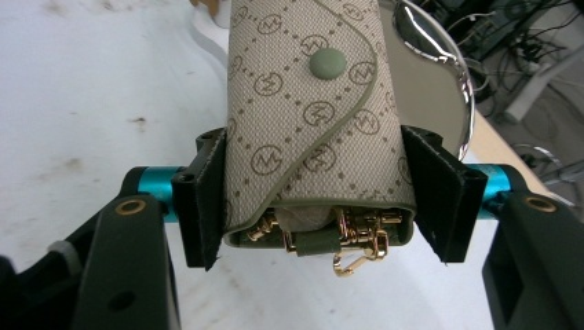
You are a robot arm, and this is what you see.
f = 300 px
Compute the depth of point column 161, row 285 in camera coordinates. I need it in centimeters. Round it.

5 centimeters.

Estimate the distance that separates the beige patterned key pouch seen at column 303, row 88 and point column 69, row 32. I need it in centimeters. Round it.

24 centimeters.

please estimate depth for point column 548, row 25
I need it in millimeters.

1519 millimeters.

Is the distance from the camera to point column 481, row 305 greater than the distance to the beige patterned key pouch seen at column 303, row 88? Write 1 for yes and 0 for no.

1

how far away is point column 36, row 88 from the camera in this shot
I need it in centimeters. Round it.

21 centimeters.

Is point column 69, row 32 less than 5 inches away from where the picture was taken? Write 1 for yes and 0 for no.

0

